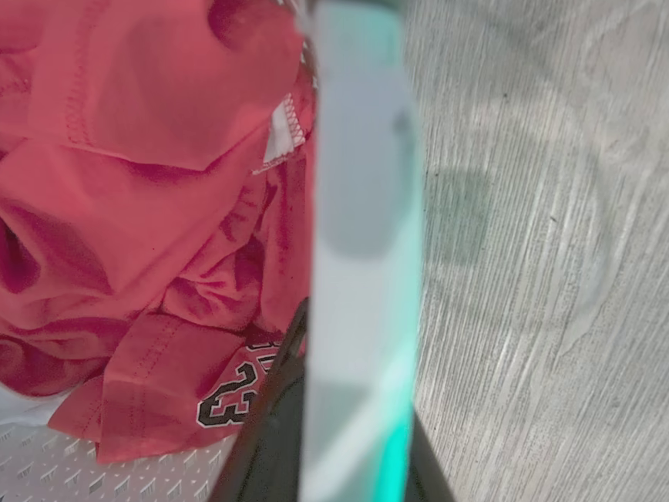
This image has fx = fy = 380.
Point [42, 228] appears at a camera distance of 15 centimeters.
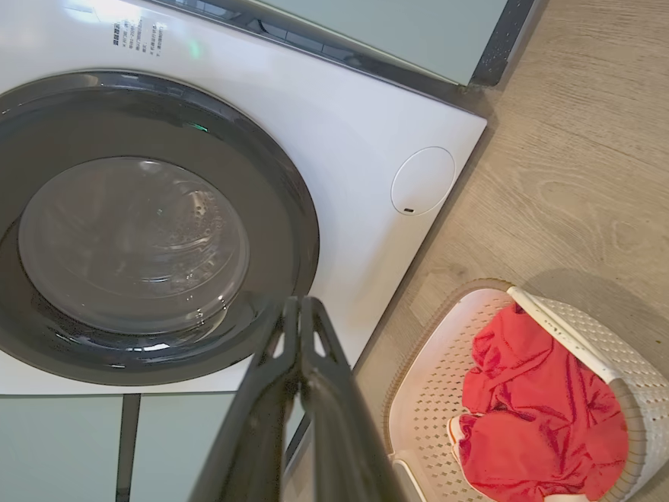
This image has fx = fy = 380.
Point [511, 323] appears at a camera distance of 44 centimeters.
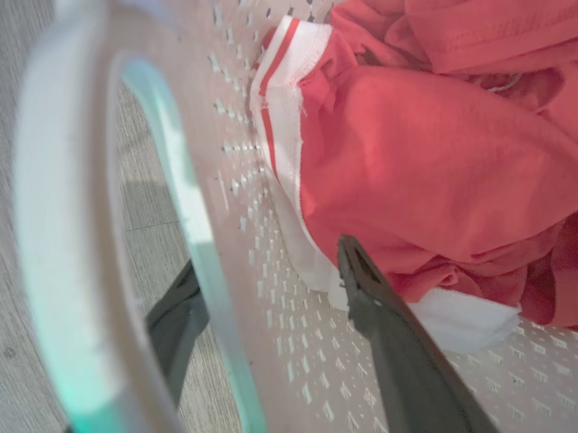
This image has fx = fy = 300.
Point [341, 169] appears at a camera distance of 14 centimeters.
